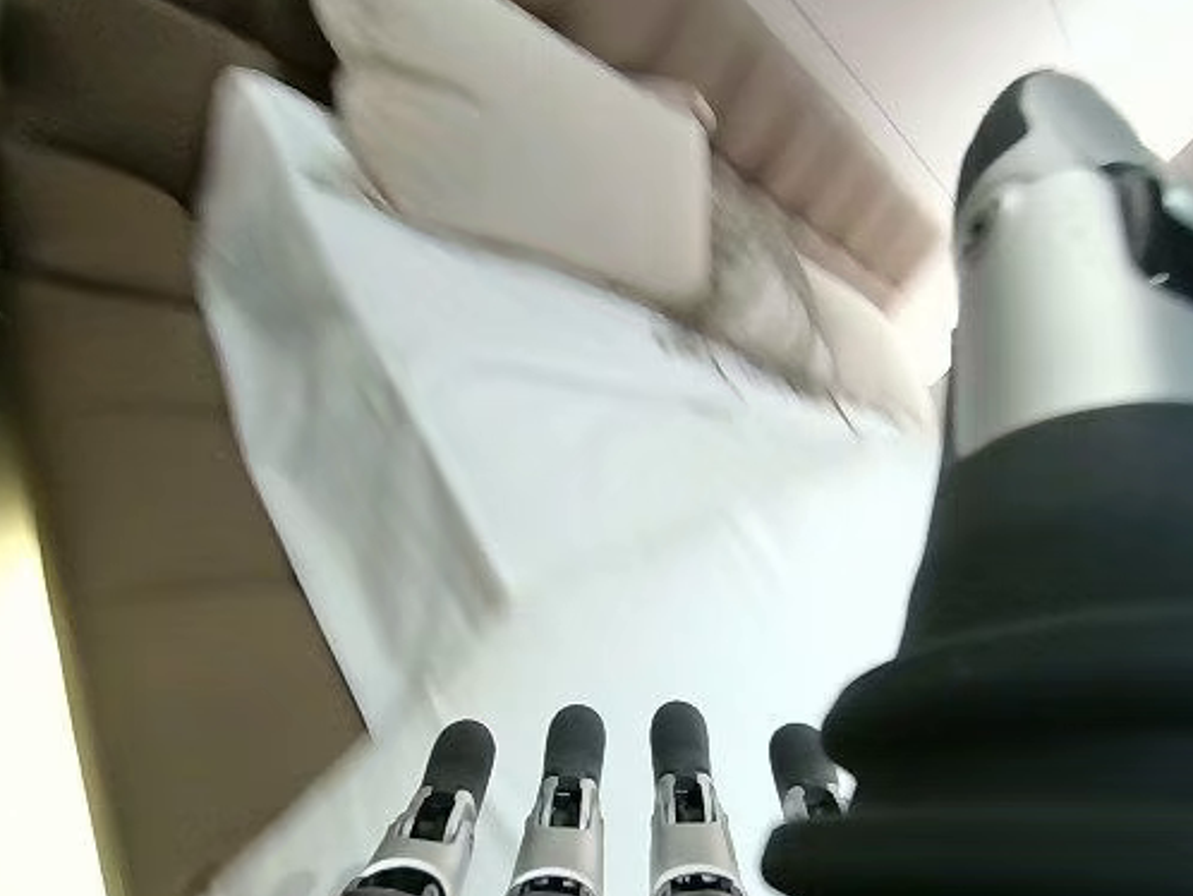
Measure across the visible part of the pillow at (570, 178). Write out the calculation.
Real size ≈ 59.6 cm
Opposite edges: (322, 24), (708, 264)
Apparent size = √((708 − 322)² + (264 − 24)²) = 455 px
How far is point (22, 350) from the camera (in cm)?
63.1
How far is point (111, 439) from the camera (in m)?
0.600
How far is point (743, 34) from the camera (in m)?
1.272
